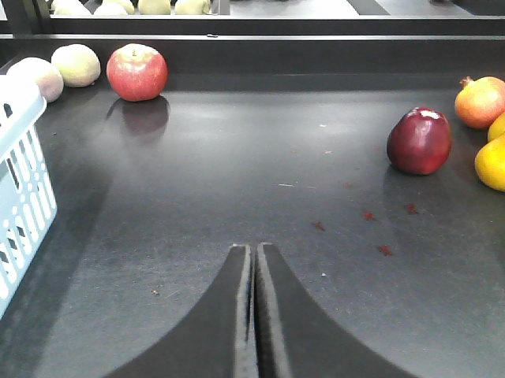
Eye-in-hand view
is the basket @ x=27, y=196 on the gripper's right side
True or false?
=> False.
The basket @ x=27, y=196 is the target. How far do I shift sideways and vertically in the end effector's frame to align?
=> Left: 8.4 in; down: 3.4 in.
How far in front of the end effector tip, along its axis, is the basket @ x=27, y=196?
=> 9.8 in.
